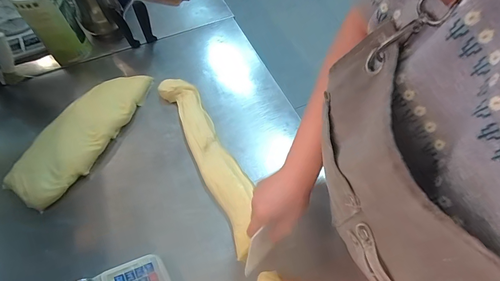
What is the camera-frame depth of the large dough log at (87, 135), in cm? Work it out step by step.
Opposite edges: (136, 75), (28, 207)
Actual size across the view ~ 37.3 cm
Size in pixels = sqrt((136 - 28)**2 + (207 - 75)**2) = 171 px
Focal length ~ 300 px
Depth = focal length * actual size / size in pixels = 300 * 37.3 / 171 = 65.4 cm
